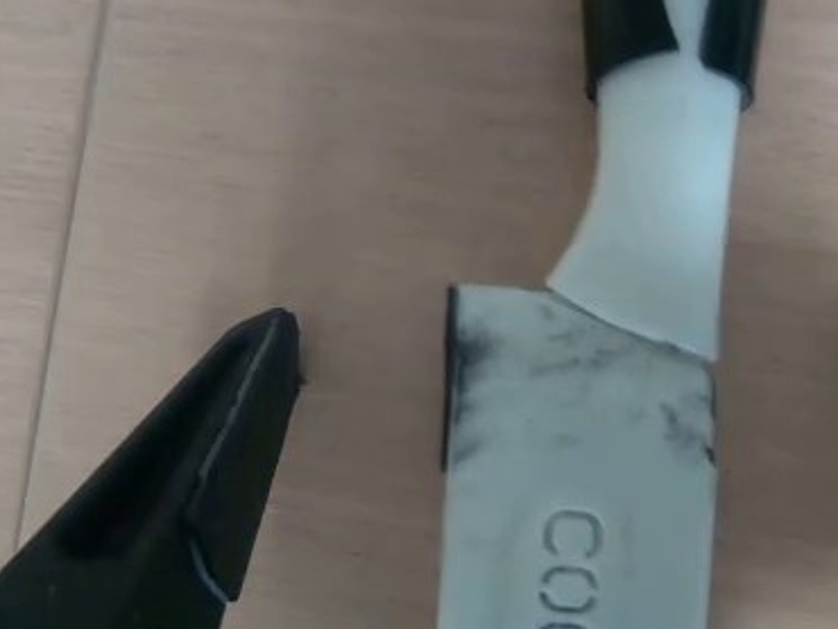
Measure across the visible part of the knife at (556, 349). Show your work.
Actual size ≈ 4.6 cm
Edges: (447, 340), (709, 363)
Apparent size = √((709 - 447)² + (363 - 340)²) = 263 px
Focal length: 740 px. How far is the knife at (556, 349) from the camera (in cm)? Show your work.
Depth = focal length · actual size / apparent size = 740 · 4.6 / 263 = 12.9 cm
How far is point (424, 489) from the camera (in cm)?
14.1
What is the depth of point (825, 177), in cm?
14.8
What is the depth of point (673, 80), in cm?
12.7
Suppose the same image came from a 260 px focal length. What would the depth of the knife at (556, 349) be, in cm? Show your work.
Depth = focal length · actual size / apparent size = 260 · 4.6 / 263 = 4.5 cm
